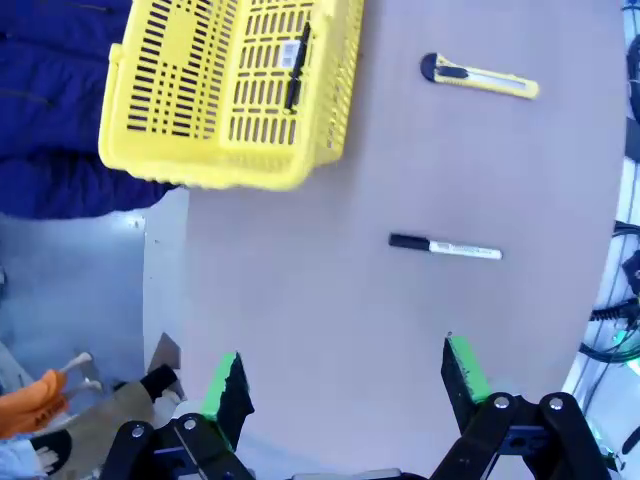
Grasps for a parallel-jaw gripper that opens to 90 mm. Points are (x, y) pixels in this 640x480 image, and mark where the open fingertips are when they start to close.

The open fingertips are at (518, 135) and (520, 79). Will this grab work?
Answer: No

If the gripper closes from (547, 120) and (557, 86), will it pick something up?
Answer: No

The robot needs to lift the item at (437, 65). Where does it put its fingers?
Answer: [[474, 96], [482, 64]]

